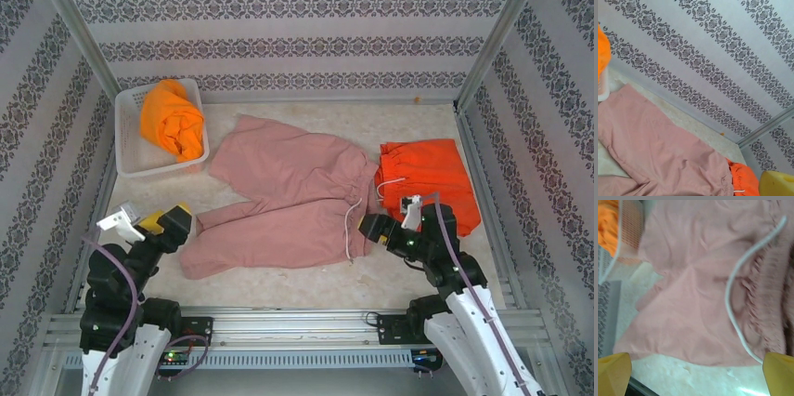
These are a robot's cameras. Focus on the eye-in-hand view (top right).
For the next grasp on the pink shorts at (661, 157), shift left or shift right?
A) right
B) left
B) left
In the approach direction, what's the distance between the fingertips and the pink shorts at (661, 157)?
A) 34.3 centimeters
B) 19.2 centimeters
A) 34.3 centimeters
